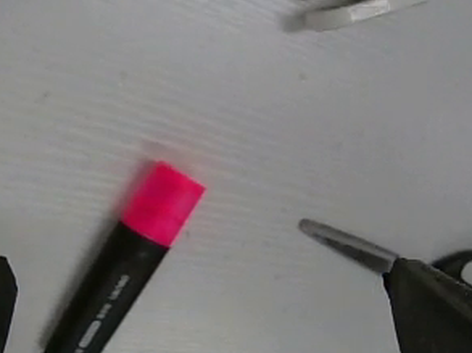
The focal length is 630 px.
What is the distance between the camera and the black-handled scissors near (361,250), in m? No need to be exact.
That's 0.34 metres.
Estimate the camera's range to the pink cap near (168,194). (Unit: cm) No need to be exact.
That's 28 centimetres.
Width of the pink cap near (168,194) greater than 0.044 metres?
no
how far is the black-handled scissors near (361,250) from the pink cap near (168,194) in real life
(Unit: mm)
Roughly 123 millimetres.
